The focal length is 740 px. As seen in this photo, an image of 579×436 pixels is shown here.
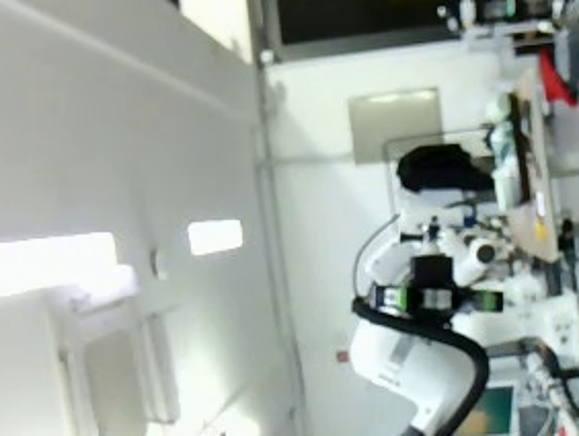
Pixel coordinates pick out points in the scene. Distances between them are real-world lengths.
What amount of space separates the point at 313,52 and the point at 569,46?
9.873 ft

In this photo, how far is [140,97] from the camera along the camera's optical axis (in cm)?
394.2

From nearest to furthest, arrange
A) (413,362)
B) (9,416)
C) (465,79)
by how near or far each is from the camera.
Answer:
1. (413,362)
2. (9,416)
3. (465,79)

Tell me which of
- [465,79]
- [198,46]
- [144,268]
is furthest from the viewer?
[465,79]

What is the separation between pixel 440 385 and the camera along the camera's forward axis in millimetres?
925

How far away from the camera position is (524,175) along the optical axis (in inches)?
91.87

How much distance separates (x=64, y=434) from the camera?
2.612 meters

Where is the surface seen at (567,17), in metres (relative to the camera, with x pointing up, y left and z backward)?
(0.569, -0.760, -1.953)

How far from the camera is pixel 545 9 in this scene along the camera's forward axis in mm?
4436

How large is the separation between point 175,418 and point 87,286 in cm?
88.6

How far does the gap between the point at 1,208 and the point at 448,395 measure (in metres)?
2.037

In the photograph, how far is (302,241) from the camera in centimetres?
598.8

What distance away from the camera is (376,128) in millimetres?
5911

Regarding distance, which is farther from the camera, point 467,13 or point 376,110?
point 376,110

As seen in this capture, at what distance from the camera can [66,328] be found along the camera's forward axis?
109.97 inches

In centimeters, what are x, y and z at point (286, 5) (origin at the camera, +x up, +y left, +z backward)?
(174.0, 6.0, -603.8)

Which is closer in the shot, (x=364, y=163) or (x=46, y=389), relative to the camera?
(x=46, y=389)

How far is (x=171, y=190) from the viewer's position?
13.624 feet

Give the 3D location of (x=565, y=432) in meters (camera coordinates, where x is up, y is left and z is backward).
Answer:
(-0.697, -0.879, -2.249)

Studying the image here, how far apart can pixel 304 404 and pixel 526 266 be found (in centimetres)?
378.2

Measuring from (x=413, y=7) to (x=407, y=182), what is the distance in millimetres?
1430

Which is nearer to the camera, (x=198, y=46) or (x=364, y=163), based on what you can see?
(x=198, y=46)

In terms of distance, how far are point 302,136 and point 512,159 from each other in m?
3.695
